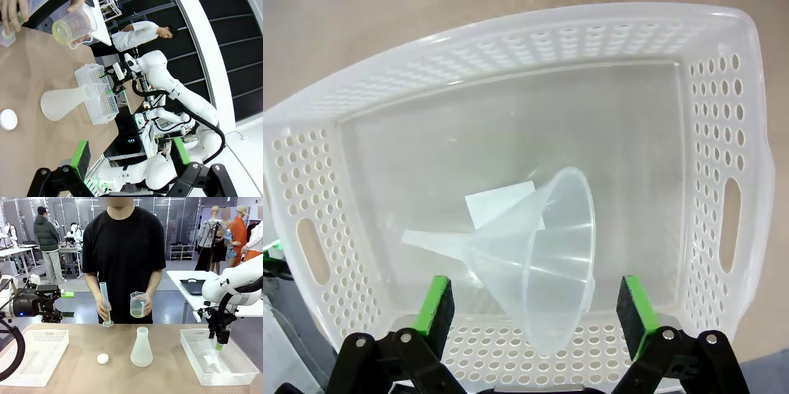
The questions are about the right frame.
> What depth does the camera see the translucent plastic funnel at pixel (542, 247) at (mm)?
216
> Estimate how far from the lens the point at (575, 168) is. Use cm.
19.4
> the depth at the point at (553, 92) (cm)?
18.1
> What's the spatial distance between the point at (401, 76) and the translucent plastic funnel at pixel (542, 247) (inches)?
5.9
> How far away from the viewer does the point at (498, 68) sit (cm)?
16.9
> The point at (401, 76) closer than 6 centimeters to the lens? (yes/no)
no
